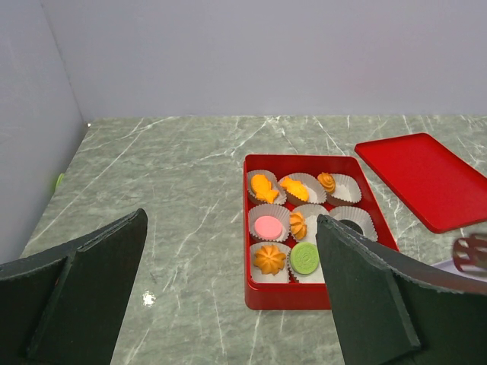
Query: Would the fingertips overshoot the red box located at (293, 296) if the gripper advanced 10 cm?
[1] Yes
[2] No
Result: [1] Yes
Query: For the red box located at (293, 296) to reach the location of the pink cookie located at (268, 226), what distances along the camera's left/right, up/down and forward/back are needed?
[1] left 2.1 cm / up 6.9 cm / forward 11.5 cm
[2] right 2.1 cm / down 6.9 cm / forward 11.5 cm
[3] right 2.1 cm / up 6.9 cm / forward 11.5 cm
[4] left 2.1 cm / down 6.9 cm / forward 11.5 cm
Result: [1] left 2.1 cm / up 6.9 cm / forward 11.5 cm
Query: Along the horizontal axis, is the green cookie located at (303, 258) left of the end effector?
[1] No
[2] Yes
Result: [1] No
